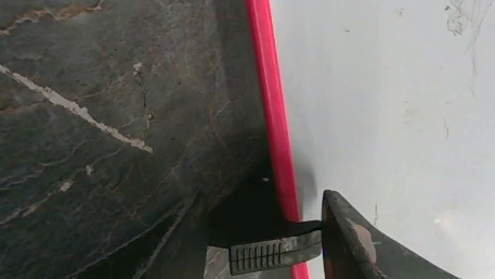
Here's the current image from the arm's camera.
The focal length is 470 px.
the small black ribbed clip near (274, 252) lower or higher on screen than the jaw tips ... lower
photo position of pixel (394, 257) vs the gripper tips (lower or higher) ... lower
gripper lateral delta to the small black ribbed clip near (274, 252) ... right: 4 mm
